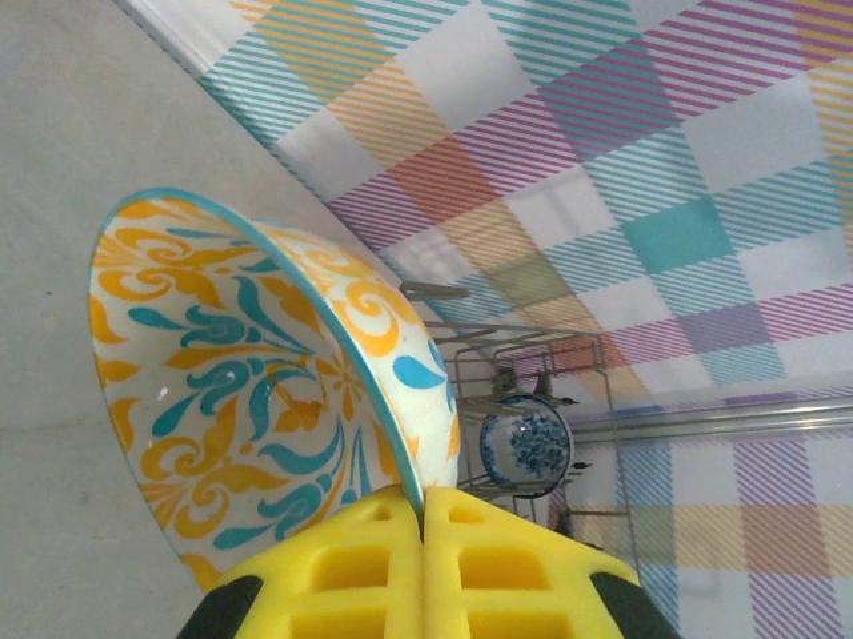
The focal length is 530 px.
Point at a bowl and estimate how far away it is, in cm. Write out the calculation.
Pixel: (528, 446)
Edge pixels: (490, 415), (563, 477)
Size in the image = √((563 − 490)² + (477 − 415)²) = 96 px
Actual size ≈ 11.0 cm
Depth = focal length × actual size / size in the image = 530 × 11.0 / 96 = 60.7 cm
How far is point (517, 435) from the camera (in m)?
0.640
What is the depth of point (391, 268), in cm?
66.8
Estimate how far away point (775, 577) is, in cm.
65.7
